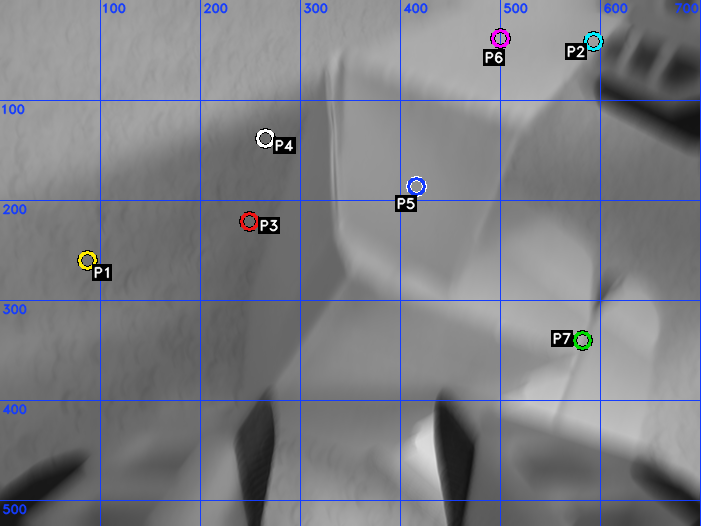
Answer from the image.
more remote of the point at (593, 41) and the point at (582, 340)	the point at (582, 340)
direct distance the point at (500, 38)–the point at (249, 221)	148 mm
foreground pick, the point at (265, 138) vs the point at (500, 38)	the point at (500, 38)
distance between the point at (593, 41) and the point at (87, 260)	199 mm
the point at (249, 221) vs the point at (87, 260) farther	the point at (249, 221)
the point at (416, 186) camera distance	90 mm
